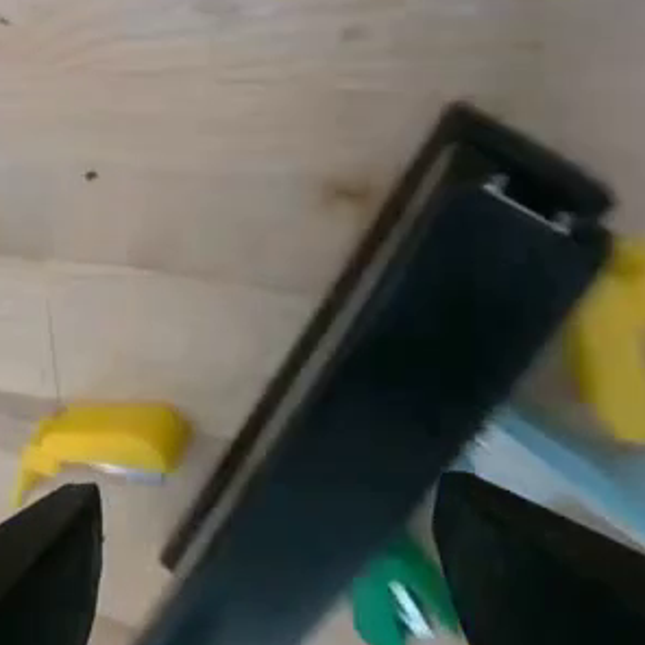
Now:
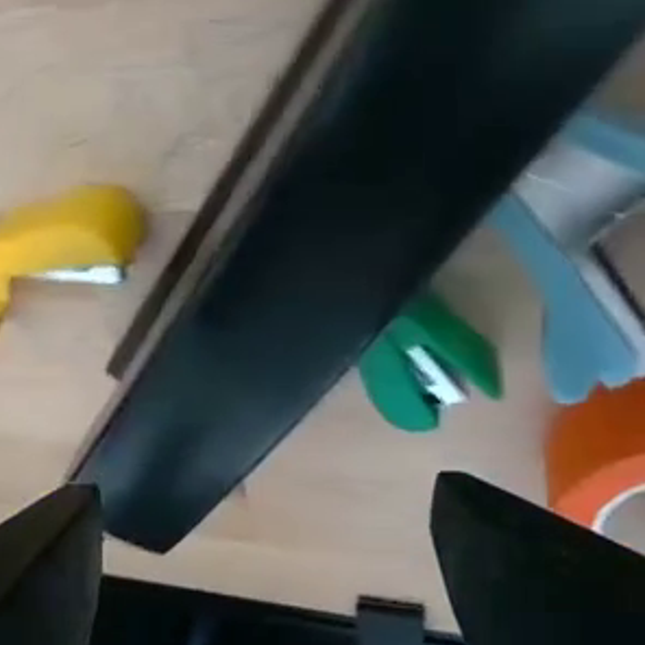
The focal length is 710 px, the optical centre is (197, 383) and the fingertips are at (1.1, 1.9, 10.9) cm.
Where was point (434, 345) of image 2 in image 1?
[410, 582]
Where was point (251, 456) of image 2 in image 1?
out of view
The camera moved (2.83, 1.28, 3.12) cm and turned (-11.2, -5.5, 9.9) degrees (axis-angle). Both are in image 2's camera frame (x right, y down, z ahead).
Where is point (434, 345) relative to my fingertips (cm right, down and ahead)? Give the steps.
Same point in image 1: (410, 582)
Lens distortion: small
With the camera's turn undone = (410, 582) rotated by (11.2, 5.5, -9.9) degrees = (499, 398)
Parallax in x = 499 - 434 = 65 px
Pixels from centre = 499 - 197 = 302 px
Depth = (focal length · move right - pixels from centre · move ahead) / parallax = (710 · 2.83 - 302 · 3.12) / 65 = (2009.3 - 942.24) / 65 = 1067.06 / 65 = 16.4 cm
Right of the camera = (x - centre x) · depth / focal length = (434 - 197) · 16.4 / 710 = 5.5 cm
Down from the camera = (y - centre y) · depth / focal length = (345 - 383) · 16.4 / 710 = -0.9 cm
Offset = (right, down, depth) - fingertips = (5.5, -0.9, 16.4) - (1.1, 1.9, 10.9) = (4.4, -2.8, 5.5) cm
Would the fingertips close on that exact spot? no
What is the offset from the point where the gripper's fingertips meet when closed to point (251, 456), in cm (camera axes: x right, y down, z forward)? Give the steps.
Same point in image 1: out of view, so can't triangulate
Depth by eye ≈ 13.7 cm
Right of the camera = (x - centre x) · depth / focal length = (251 - 197) · 13.7 / 710 = 1.0 cm
Down from the camera = (y - centre y) · depth / focal length = (456 - 383) · 13.7 / 710 = 1.4 cm
Offset = (right, down, depth) - fingertips = (1.0, 1.4, 13.7) - (1.1, 1.9, 10.9) = (-0.1, -0.5, 2.8) cm
Would the fingertips close on that exact spot? no
